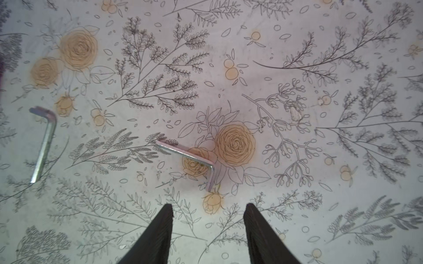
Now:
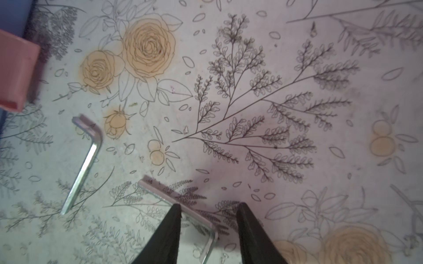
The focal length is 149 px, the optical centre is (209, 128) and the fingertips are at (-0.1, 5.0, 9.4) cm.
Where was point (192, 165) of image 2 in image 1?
[124, 118]
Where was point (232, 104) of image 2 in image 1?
[141, 71]
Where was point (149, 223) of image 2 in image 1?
[103, 168]
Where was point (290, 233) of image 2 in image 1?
[195, 142]
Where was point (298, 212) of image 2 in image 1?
[197, 127]
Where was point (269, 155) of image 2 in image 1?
[171, 97]
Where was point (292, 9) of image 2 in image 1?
[164, 8]
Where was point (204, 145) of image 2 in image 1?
[129, 103]
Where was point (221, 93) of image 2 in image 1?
[133, 66]
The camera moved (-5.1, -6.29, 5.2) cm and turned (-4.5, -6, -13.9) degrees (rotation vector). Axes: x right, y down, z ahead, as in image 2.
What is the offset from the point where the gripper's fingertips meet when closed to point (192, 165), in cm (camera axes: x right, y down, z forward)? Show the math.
In image 1: (124, 118)
Lens distortion: small
Corrected for the turn = (124, 118) rotated by (4.5, 6, 13.9) degrees = (148, 89)
Shift in y = 89 - 165 = -76 px
Pixels from centre = 89 - 128 = -39 px
Depth = (focal length * move down - pixels from centre * move ahead) / shift = (149 * (-6.29) - (-39) * 5.2) / (-76) = (-937.21 - (-202.8)) / (-76) = -734.41 / (-76) = 9.7 cm
Right of the camera ≈ -1.1 cm
Down from the camera ≈ 2.2 cm
From the fingertips = (right, down, depth) - fingertips = (-1.1, 2.2, 9.7) - (-0.1, 5.0, 9.4) = (-1.0, -2.8, 0.3) cm
Would closing now pinch that exact spot? no
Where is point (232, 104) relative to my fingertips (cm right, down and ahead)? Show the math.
In image 1: (141, 71)
Lens distortion: small
Corrected for the turn = (141, 71) rotated by (4.5, 6, 13.9) degrees = (174, 47)
Shift in x = 174 - 232 = -58 px
Pixels from centre = 174 - 209 = -35 px
Depth = (focal length * move right - pixels from centre * move ahead) / shift = (149 * (-5.1) - (-35) * 5.2) / (-58) = (-759.9 - (-182)) / (-58) = -577.9 / (-58) = 10.0 cm
Right of the camera = (x - centre x) * depth / focal length = (232 - 209) * 10.0 / 149 = 1.5 cm
Down from the camera = (y - centre y) * depth / focal length = (104 - 128) * 10.0 / 149 = -1.6 cm
From the fingertips = (right, down, depth) - fingertips = (1.5, -1.6, 10.0) - (-0.1, 5.0, 9.4) = (1.6, -6.6, 0.6) cm
Would closing now pinch that exact spot? no
